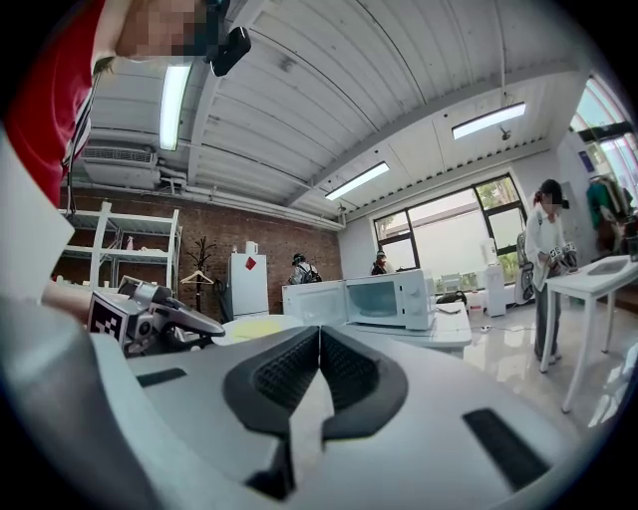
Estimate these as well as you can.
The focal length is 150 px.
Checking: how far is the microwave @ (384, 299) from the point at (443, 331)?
1.5 ft.
